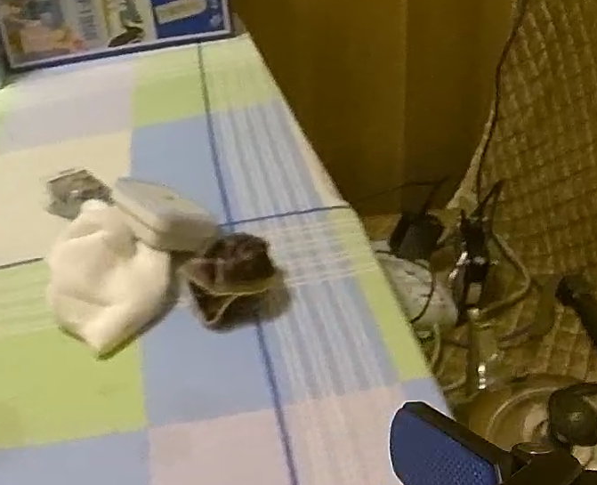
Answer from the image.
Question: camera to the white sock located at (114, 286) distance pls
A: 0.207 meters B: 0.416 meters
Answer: B

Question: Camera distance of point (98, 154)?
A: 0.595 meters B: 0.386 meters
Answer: A

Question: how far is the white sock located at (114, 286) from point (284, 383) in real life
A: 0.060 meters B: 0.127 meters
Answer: B

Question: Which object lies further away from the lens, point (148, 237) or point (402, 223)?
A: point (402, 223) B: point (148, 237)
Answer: A

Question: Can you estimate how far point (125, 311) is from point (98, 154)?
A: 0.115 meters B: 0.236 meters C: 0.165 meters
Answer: B

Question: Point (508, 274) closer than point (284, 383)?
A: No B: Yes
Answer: A

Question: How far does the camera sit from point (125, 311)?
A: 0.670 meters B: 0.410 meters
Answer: B

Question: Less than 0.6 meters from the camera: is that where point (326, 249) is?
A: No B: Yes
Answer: B

